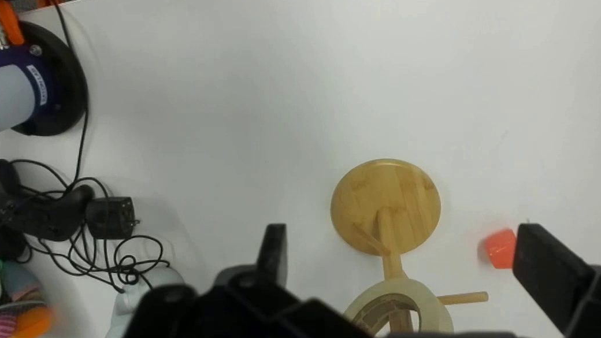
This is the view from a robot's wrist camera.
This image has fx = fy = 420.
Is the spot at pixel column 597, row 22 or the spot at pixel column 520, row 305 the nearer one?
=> the spot at pixel column 597, row 22
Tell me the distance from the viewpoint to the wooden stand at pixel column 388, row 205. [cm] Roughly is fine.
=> approximately 61 cm
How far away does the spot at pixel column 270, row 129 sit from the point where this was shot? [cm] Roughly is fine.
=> approximately 60 cm
